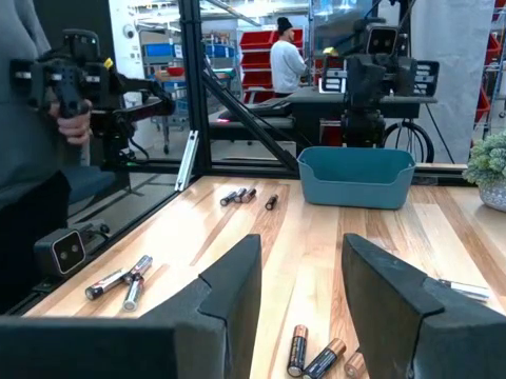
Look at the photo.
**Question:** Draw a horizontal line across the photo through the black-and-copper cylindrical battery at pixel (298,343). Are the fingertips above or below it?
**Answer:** The fingertips appear above the black-and-copper cylindrical battery at pixel (298,343) in the photo.

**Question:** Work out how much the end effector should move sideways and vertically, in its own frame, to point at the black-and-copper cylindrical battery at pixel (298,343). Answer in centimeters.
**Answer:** The in-plane displacement from the gripper axis to the black-and-copper cylindrical battery at pixel (298,343) amounts to 1.8 cm to the right and 17.5 cm down.

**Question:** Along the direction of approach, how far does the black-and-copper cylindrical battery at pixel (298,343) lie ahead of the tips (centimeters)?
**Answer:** The black-and-copper cylindrical battery at pixel (298,343) is 14.0 cm ahead.

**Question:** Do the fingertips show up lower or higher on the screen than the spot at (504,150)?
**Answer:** The fingertips are lower in the frame.

